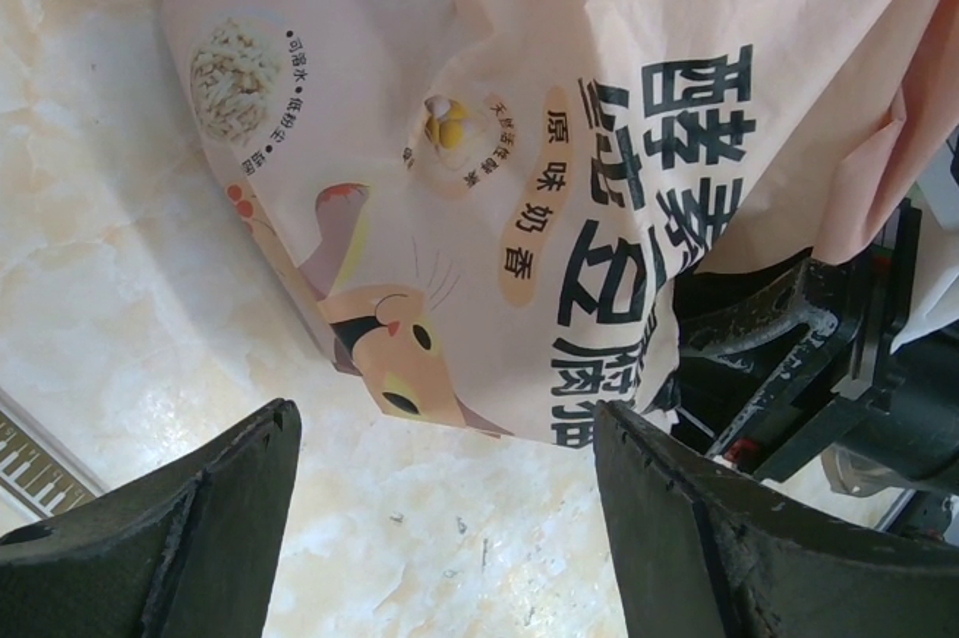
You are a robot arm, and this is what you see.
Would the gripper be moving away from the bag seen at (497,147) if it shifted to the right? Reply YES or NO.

NO

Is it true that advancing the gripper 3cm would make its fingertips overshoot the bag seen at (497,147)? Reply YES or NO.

NO

